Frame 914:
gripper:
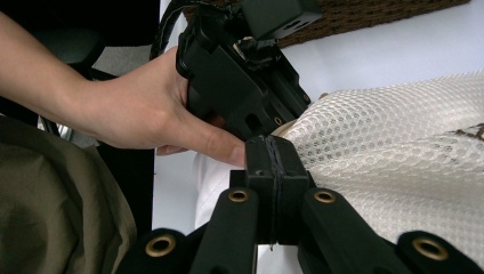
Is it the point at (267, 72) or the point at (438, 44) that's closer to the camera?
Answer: The point at (267, 72)
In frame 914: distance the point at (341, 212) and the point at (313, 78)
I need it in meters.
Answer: ~0.282 m
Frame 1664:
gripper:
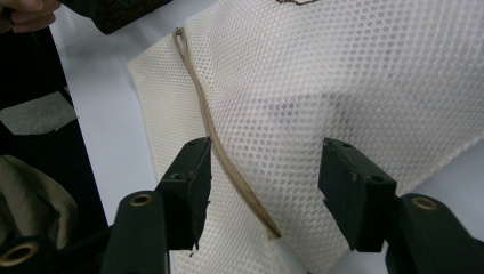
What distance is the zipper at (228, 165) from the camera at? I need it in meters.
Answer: ~0.140 m
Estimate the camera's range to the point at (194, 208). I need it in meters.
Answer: ~0.074 m
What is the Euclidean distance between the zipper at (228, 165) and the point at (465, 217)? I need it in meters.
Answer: ~0.150 m
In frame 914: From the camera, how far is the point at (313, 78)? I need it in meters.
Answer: ~0.319 m
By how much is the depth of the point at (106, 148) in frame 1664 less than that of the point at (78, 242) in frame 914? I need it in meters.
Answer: 0.074 m
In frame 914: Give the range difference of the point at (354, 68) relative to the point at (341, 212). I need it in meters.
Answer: ~0.252 m
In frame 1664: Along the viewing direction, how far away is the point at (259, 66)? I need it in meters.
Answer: ~0.153 m
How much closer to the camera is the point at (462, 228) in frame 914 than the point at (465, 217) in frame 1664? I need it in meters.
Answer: 0.038 m
